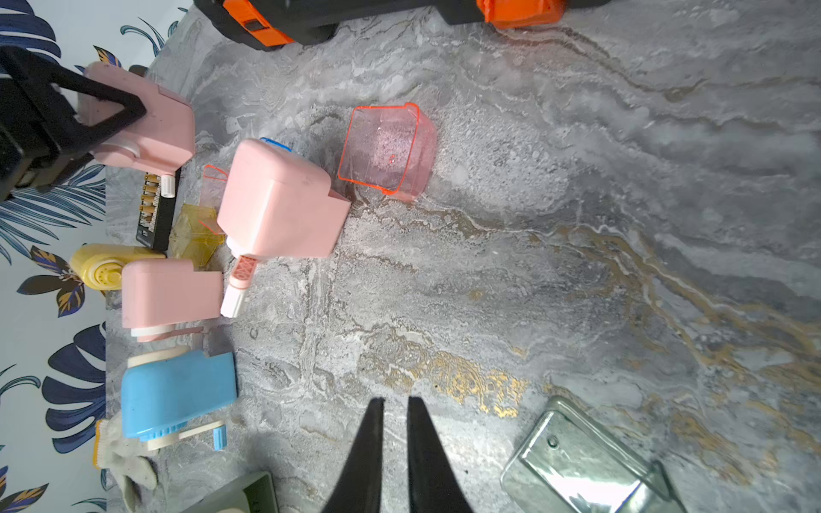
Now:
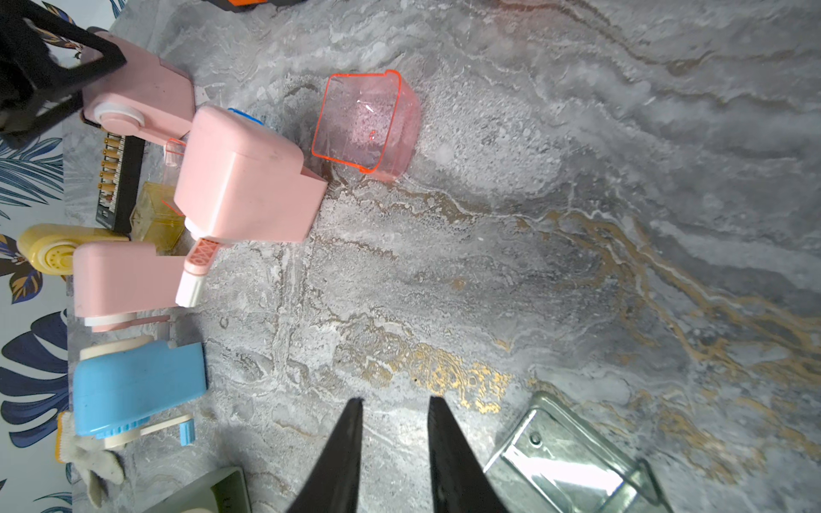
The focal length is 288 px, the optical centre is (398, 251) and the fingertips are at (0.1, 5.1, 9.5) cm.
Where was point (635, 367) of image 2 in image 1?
[646, 371]
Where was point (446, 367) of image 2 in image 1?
[465, 374]
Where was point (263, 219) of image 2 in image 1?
[296, 238]
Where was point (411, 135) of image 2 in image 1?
[428, 158]
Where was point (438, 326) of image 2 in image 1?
[456, 335]
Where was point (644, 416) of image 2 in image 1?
[657, 419]
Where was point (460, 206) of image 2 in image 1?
[475, 223]
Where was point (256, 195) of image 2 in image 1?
[290, 216]
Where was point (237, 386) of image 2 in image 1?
[266, 394]
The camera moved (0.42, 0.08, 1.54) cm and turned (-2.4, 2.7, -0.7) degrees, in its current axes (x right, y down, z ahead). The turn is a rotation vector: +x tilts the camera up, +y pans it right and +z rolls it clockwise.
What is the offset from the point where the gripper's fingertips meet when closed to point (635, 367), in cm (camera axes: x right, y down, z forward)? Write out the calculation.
Match in image 1: (646, 371)
Lens distortion: small
With the camera's turn undone = (646, 371) rotated by (2.4, -2.7, 0.7) degrees = (618, 356)
Shift in x = 618 - 635 = -17 px
Pixels from centre = 618 - 398 = 220 px
Depth = (focal length · move right - pixels from centre · move ahead) / shift = (288 · 0.42 - 220 · 1.54) / (-17) = (120.96 - 338.8) / (-17) = -217.84 / (-17) = 12.8 cm
Right of the camera ≈ 10.6 cm
Down from the camera ≈ 4.8 cm
From the fingertips = (right, down, depth) - fingertips = (10.6, 4.8, 12.8) - (0.1, 5.1, 9.5) = (10.5, -0.3, 3.3) cm
Between the fingers? no
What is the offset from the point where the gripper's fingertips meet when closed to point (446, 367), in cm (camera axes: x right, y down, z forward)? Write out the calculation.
Match in image 1: (465, 374)
Lens distortion: small
With the camera's turn undone = (465, 374) rotated by (2.4, -2.7, 0.7) degrees = (448, 360)
Shift in y = 360 - 367 = -7 px, too small to triangulate
Depth by eye ≈ 17.4 cm
Right of the camera ≈ 2.9 cm
Down from the camera ≈ 6.6 cm
From the fingertips = (right, down, depth) - fingertips = (2.9, 6.6, 17.4) - (0.1, 5.1, 9.5) = (2.8, 1.5, 7.9) cm
Between the fingers? no
